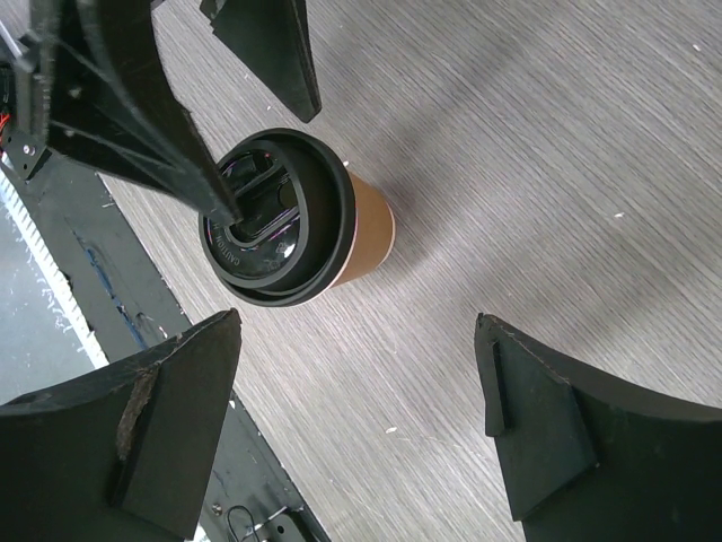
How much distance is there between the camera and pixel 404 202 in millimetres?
292

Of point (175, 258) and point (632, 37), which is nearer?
point (632, 37)

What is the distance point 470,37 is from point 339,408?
10.27 inches

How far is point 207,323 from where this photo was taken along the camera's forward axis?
5.08 inches

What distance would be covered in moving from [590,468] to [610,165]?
0.216 meters

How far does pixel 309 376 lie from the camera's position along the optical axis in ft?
1.072

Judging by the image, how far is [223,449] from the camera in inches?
14.27

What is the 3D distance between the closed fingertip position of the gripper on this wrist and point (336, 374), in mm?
178

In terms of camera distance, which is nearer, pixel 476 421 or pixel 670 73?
pixel 670 73

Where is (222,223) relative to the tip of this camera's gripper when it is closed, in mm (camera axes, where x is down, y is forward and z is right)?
(-40, 55, -62)

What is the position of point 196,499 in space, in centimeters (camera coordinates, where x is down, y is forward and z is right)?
(5.9, 11.3, -4.3)

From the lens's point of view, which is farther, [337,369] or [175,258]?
[175,258]

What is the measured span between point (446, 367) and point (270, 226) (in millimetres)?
150

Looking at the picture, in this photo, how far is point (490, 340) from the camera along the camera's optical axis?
130 mm

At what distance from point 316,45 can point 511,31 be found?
135 mm

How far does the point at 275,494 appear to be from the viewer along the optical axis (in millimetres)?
343

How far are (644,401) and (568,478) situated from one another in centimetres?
2.0

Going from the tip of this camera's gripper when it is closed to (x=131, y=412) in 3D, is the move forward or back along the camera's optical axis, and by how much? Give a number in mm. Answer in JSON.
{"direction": "back", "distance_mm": 69}

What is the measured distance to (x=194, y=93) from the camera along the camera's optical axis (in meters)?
0.363

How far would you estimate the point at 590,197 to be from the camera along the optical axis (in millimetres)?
247

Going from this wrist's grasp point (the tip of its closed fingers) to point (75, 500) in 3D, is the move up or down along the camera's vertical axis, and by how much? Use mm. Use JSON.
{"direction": "down", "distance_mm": 17}

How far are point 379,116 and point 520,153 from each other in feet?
0.315

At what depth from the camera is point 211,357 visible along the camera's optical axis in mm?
123

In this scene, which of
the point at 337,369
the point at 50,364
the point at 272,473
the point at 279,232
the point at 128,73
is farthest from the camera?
the point at 50,364

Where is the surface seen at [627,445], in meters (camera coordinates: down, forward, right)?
(0.025, 0.063, 0.038)

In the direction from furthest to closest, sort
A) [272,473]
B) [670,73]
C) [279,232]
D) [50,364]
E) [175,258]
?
[50,364] → [175,258] → [272,473] → [670,73] → [279,232]

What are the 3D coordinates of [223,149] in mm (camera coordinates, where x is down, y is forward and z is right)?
(-97, 352, -111)
